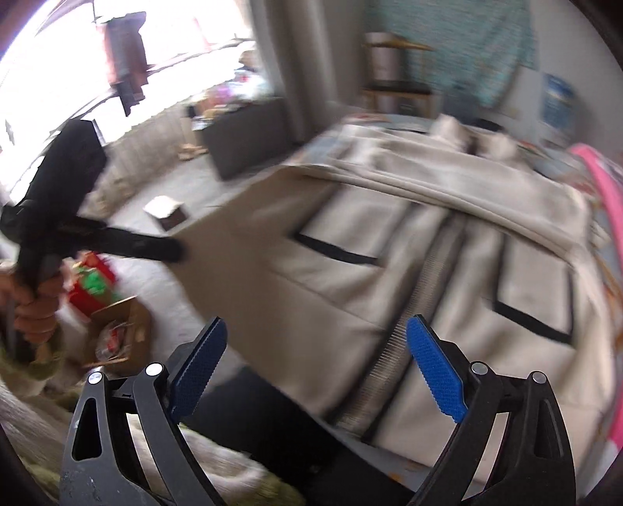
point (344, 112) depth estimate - 1.429 metres
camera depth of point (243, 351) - 0.187 metres
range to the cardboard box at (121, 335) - 0.713 metres
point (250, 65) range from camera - 1.439 metres
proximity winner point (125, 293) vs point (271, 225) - point (271, 225)
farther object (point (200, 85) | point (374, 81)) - point (200, 85)
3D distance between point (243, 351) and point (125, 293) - 1.203 metres
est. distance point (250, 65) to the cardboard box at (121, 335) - 2.035 metres
